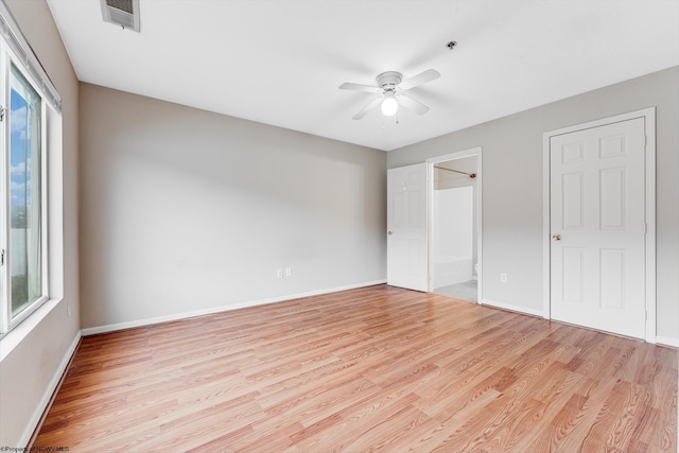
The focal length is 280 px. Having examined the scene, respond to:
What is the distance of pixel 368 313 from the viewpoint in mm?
3375

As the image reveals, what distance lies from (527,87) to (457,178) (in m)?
3.12

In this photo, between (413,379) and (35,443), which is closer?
(35,443)

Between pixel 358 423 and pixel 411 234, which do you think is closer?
pixel 358 423

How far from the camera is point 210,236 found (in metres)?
3.32

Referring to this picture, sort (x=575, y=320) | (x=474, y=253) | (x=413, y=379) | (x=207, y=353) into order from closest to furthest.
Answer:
(x=413, y=379)
(x=207, y=353)
(x=575, y=320)
(x=474, y=253)

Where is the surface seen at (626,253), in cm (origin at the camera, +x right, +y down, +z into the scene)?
(269, 25, 263)

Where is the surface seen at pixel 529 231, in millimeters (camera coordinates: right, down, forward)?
(2222, 62, 3277)

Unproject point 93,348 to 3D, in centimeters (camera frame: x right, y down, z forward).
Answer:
(-210, 104, 240)

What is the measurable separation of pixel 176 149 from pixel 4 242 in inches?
80.2

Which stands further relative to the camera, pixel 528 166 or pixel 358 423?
pixel 528 166

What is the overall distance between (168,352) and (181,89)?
247 cm

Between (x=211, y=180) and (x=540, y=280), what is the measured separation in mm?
3971

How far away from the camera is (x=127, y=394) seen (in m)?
1.76

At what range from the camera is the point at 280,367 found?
6.89 feet

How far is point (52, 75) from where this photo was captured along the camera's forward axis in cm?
184

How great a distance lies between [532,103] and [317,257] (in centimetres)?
327

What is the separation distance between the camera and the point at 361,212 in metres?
4.76

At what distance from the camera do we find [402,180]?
4.68m

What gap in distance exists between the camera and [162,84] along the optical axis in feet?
8.87

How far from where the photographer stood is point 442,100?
3018 millimetres

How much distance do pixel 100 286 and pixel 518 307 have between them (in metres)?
4.53

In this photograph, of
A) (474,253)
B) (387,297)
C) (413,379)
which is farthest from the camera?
(474,253)
